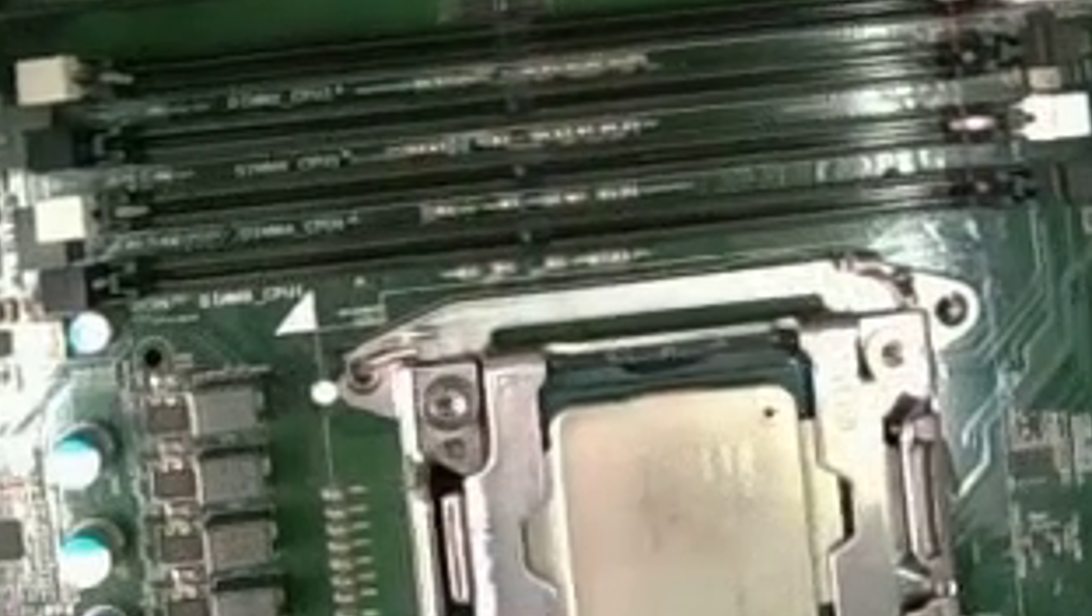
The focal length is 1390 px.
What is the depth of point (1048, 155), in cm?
20.5
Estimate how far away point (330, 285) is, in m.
0.22
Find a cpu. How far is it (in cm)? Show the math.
Position in the image: (680, 523)
Edges: (561, 550), (810, 512)
Apparent span = √((810 − 561)² + (550 − 512)²) = 252 px
True span ≈ 3.9 cm
Distance = focal length × true span / apparent span = 1390 × 3.9 / 252 = 21.5 cm
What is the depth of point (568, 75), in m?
0.22
